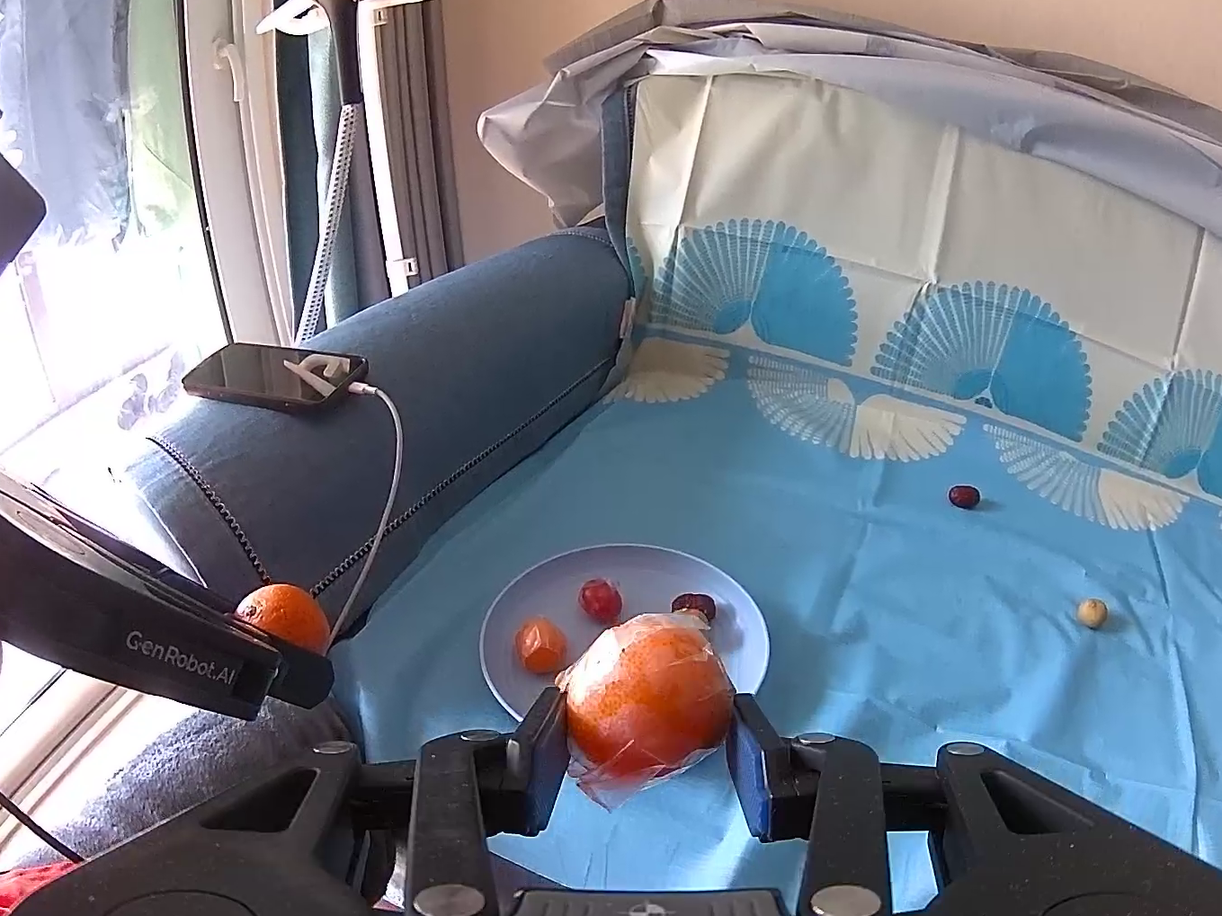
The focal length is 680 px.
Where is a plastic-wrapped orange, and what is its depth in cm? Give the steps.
Position in the image: (647, 695)
Endpoints: (612, 628), (676, 767)
Size in pixels = √((676 - 612)² + (767 - 628)²) = 153 px
Physical size ≈ 3.0 cm
Depth = focal length × physical size / size in pixels = 680 × 3.0 / 153 = 13.3 cm
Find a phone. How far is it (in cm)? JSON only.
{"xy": [248, 375], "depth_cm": 46.0}
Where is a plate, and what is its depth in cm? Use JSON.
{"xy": [647, 577], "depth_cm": 52.4}
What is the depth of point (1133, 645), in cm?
46.6
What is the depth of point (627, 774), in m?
0.127
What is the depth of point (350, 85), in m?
0.688
